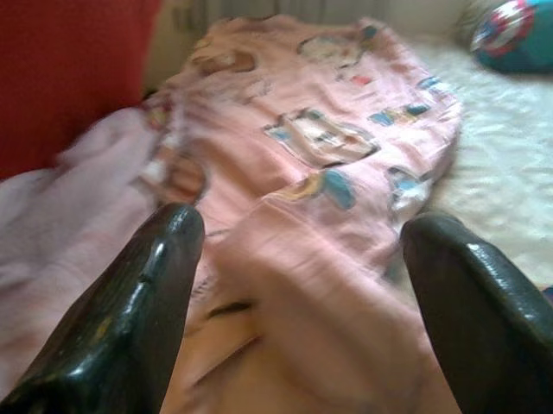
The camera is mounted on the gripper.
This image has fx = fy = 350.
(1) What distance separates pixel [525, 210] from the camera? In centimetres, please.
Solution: Pixel [525, 210] appears at a camera distance of 53.0 cm.
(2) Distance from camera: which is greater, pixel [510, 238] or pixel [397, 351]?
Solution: For pixel [510, 238] versus pixel [397, 351], the deeper object is pixel [510, 238].
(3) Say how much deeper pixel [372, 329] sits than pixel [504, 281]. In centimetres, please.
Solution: From the viewpoint, pixel [372, 329] is farther than pixel [504, 281] by approximately 17.8 cm.
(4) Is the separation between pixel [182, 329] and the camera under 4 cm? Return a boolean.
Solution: False
